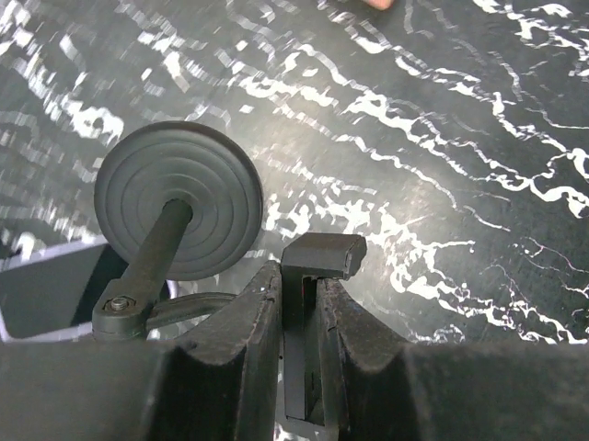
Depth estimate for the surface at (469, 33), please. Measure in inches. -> That's 15.2 in.
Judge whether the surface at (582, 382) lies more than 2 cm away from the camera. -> yep
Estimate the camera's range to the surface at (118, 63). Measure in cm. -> 36.4 cm from the camera.
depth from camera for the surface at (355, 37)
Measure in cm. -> I'd estimate 37.8 cm.
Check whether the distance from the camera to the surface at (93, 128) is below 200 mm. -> nope
